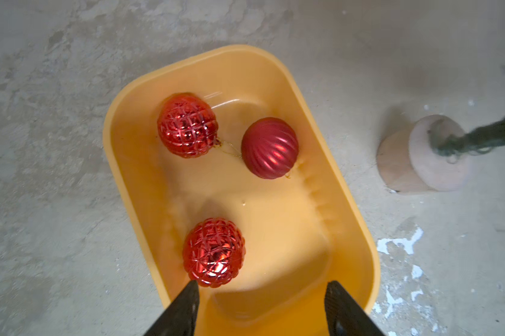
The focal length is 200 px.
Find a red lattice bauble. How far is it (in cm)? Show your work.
Location: (213, 253)
Edges: (184, 246), (243, 259)
Apparent size = √((243 - 184)² + (259 - 246)²) = 60 px
True size ≈ 5.2 cm
Depth = focal length · true size / apparent size = 200 · 5.2 / 60 = 17.3 cm
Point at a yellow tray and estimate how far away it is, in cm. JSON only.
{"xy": [298, 219], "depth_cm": 22.9}
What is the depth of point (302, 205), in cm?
23.2
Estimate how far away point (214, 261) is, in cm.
16.9
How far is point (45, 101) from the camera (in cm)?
21.7
